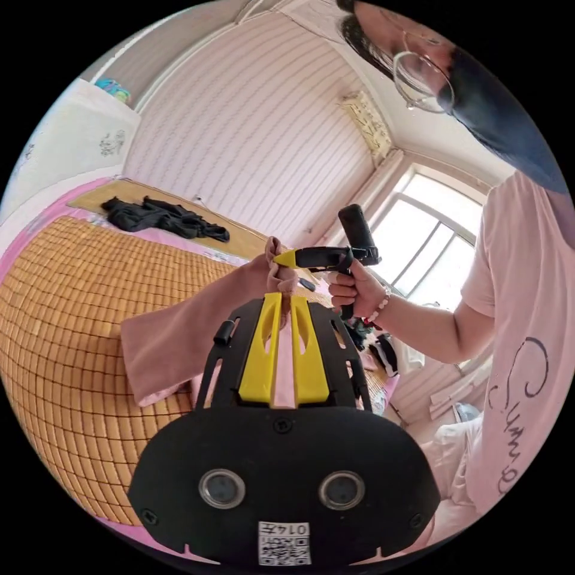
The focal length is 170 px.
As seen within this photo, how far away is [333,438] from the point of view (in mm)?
41

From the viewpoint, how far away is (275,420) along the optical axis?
4.7cm

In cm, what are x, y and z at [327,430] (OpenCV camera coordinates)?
(1.2, 4.5, 4.3)

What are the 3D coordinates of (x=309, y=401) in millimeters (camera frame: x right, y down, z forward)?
(8, 44, 60)

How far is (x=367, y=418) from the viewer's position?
46 millimetres

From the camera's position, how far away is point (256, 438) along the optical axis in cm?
4.1

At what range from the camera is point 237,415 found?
0.047 m

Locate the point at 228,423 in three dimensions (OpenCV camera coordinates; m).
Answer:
(-0.021, 0.044, 0.044)

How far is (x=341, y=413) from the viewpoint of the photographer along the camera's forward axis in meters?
0.048

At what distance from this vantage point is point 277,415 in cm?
4.8

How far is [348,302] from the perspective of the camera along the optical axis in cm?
26.1

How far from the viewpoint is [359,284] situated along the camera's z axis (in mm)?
248
